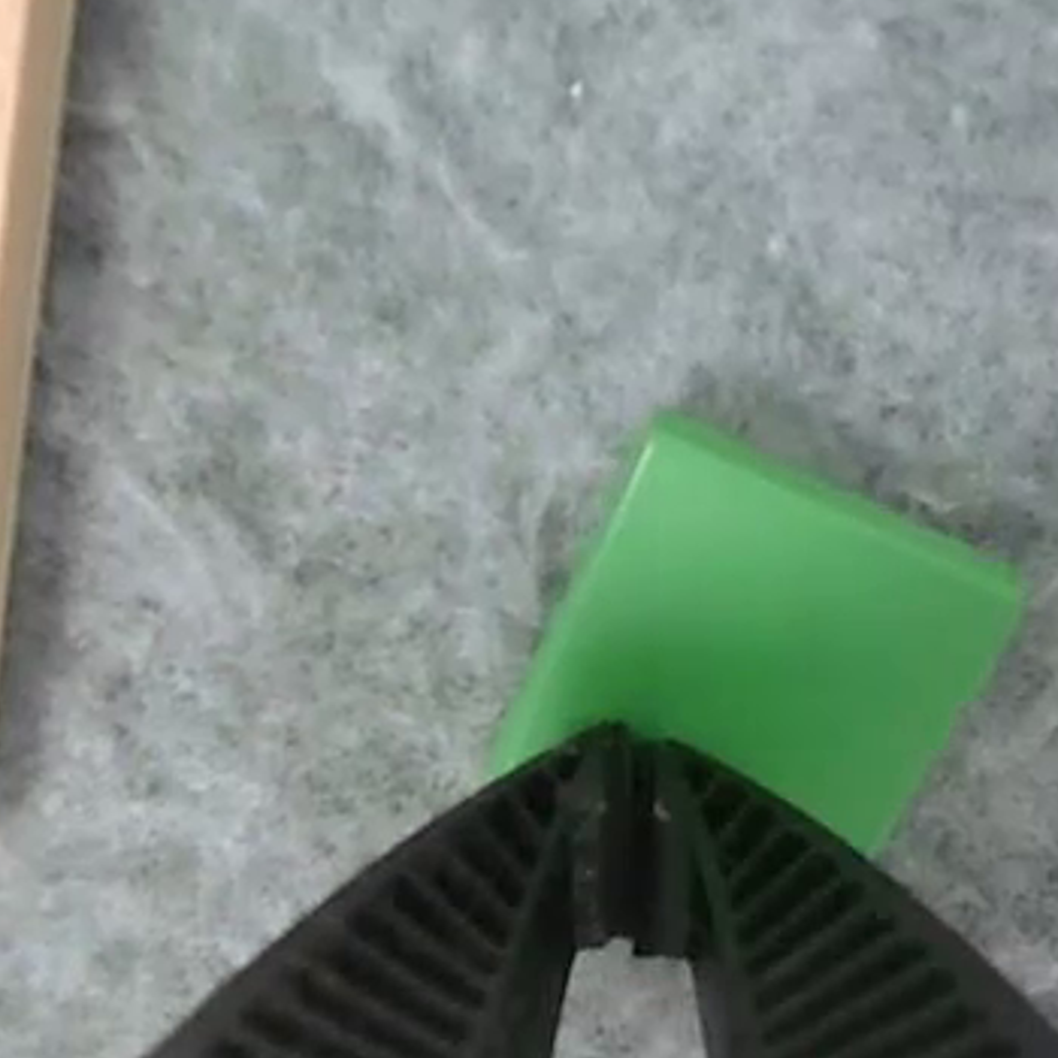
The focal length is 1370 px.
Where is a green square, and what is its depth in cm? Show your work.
Location: (763, 618)
Opposite edges: (572, 583), (936, 754)
Apparent size = sqrt((936 - 572)**2 + (754 - 583)**2) = 402 px
True size ~ 3.5 cm
Depth = focal length * true size / apparent size = 1370 * 3.5 / 402 = 11.9 cm
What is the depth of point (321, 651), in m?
0.12
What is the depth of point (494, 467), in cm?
12.0
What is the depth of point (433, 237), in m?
0.12
